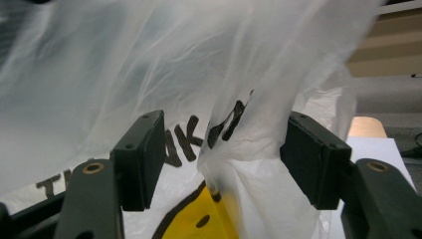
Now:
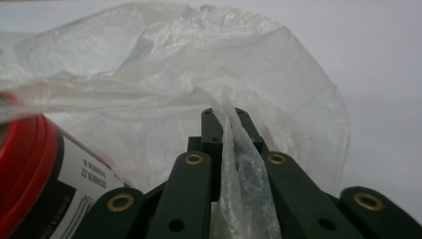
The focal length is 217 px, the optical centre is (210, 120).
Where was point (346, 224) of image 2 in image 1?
on the gripper
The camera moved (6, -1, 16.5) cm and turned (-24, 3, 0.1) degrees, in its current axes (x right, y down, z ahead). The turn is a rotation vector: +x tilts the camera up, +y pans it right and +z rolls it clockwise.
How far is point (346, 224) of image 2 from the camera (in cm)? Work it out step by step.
Same point in image 1: it moves with the camera, so can't triangulate
Depth: about 4.9 cm
